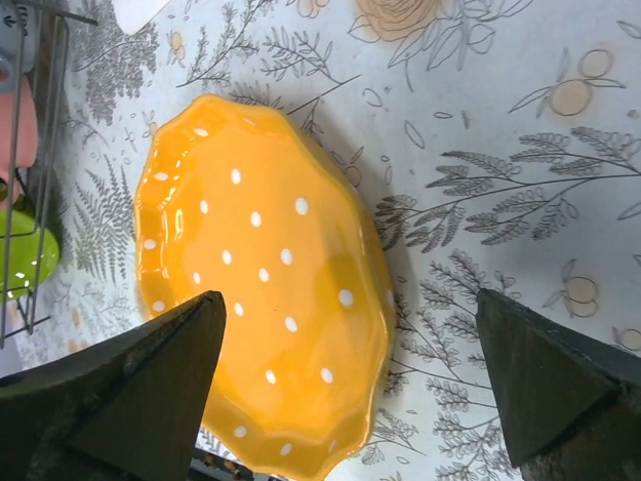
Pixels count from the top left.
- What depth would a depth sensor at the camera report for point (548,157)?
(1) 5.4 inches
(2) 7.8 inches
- (1)
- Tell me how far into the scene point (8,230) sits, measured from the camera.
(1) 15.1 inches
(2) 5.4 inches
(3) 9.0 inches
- (1)
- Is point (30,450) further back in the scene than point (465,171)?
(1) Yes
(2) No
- (2)
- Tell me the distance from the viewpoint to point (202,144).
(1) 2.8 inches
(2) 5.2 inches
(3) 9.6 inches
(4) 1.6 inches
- (3)
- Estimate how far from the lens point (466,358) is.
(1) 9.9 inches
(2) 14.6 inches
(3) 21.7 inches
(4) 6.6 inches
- (4)
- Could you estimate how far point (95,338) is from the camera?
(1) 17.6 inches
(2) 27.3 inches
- (1)
